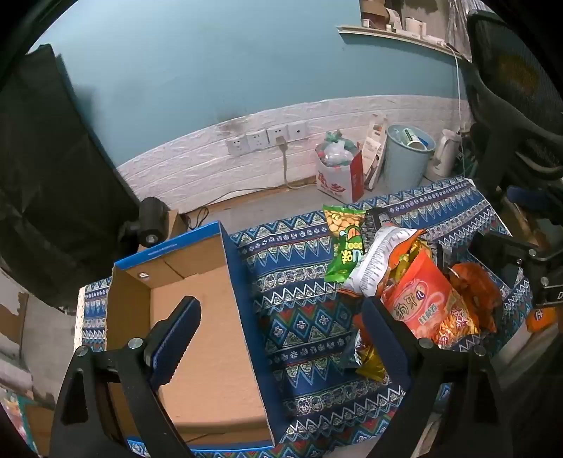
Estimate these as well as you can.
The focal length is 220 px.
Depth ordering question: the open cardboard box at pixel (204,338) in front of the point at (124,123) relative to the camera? Yes.
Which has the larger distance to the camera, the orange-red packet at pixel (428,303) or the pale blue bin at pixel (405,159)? The pale blue bin.
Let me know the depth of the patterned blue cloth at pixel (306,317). 31.5 cm.
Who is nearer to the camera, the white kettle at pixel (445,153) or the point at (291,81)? The point at (291,81).
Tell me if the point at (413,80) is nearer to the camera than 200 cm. Yes.
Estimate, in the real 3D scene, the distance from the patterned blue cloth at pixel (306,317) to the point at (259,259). 13.5 cm.
